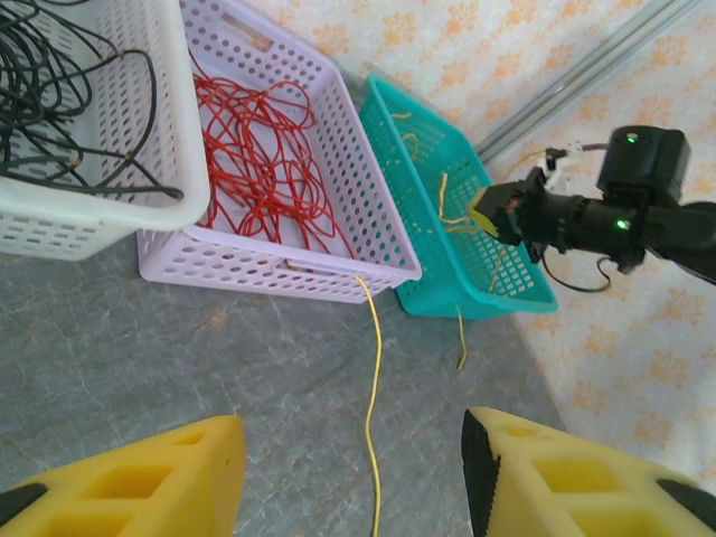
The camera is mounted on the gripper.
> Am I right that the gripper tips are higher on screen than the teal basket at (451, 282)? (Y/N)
N
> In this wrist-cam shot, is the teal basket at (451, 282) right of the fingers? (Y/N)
Y
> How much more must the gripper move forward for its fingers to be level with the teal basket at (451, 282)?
0.341 meters
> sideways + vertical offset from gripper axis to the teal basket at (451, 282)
right: 0.097 meters and down: 0.141 meters
